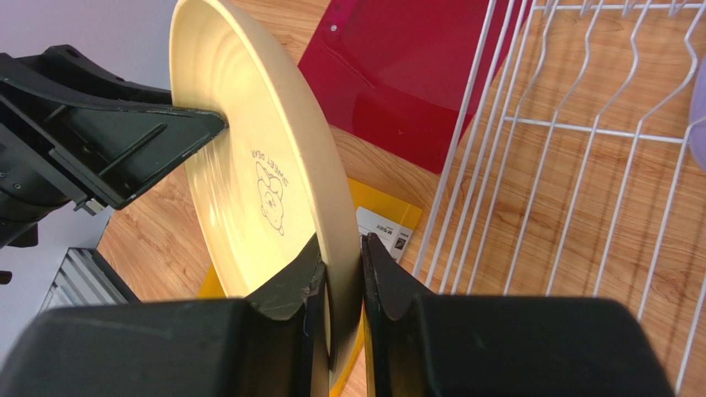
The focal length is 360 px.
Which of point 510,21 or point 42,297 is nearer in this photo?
point 510,21

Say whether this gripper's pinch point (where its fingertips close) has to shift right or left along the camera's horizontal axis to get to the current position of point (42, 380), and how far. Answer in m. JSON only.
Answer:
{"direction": "left", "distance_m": 0.026}

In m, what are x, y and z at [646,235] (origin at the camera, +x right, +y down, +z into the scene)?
(0.241, 0.031, 0.285)

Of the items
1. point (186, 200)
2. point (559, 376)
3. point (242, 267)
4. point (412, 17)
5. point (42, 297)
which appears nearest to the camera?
point (559, 376)

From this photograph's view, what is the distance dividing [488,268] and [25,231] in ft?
1.219

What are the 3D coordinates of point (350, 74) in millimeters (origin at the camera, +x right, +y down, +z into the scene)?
(2, -152, 438)

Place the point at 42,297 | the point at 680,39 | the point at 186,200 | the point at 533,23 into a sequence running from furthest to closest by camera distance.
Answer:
the point at 42,297
the point at 186,200
the point at 533,23
the point at 680,39

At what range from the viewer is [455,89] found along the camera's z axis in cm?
37.6

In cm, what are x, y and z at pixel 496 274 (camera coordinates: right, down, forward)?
(13.8, 7.2, 33.0)

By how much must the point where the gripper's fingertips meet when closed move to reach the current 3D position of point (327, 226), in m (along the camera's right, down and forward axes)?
(-0.005, -0.009, -0.047)

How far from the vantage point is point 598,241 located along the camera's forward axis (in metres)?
0.299

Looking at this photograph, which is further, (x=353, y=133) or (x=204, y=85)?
(x=353, y=133)

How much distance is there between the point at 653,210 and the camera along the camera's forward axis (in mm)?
286

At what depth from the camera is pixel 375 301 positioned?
7.7cm

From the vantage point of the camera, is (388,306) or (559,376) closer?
(559,376)

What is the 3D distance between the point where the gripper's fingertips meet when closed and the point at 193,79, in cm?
14.2

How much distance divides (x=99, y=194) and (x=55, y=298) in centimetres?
61.6

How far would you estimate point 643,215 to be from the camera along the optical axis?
0.943 ft

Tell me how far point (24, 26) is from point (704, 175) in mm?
796

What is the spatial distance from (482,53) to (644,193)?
7.77 inches

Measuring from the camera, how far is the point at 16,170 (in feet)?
0.691

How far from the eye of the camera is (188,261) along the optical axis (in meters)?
0.517

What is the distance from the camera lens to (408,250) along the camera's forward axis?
37.0 cm

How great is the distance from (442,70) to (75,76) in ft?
1.073

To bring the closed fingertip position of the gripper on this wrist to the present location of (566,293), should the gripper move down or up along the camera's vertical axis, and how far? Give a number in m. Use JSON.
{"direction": "down", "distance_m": 0.065}

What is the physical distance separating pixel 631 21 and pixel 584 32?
0.035m

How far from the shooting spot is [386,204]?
0.378 meters
